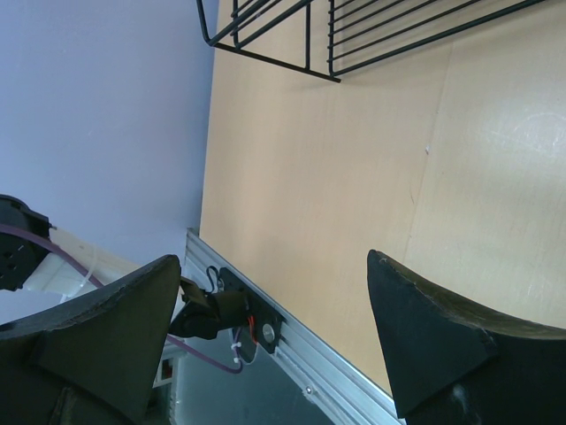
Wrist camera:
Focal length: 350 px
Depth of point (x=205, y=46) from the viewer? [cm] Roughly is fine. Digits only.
71
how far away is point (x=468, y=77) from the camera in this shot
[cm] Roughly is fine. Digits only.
29
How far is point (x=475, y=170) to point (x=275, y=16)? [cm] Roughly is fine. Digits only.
39
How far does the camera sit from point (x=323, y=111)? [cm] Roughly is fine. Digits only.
43
